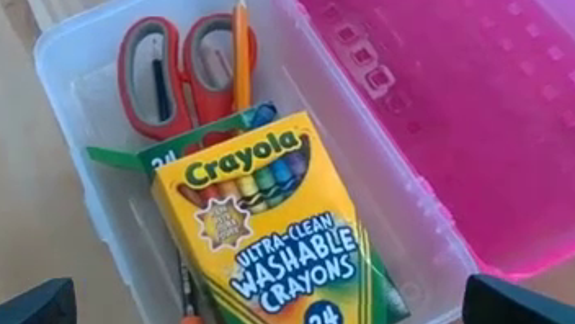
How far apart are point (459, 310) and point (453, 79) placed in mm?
136

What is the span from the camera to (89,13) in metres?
0.28

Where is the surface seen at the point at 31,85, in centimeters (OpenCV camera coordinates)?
(-15.0, -4.5, 29.9)

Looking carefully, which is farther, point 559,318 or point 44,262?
point 44,262

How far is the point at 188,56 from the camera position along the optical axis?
277 millimetres

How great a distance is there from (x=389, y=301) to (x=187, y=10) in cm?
18.9

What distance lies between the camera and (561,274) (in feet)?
0.86

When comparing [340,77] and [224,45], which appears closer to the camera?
[340,77]

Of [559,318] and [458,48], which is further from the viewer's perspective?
[458,48]

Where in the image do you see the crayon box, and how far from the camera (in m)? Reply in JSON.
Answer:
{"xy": [265, 246], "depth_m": 0.206}

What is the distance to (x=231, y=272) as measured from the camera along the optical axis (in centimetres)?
20.0

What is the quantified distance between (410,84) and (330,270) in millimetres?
135

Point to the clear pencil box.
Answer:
(103,207)

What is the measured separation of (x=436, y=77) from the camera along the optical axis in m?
0.30

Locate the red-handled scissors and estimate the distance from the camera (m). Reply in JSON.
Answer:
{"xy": [177, 67], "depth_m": 0.279}

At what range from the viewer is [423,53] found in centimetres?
31.0

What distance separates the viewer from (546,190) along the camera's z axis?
276mm

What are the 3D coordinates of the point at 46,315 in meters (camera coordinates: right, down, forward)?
(-0.041, 0.026, 0.085)

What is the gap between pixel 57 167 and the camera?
0.28m

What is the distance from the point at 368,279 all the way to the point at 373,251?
1.2 centimetres
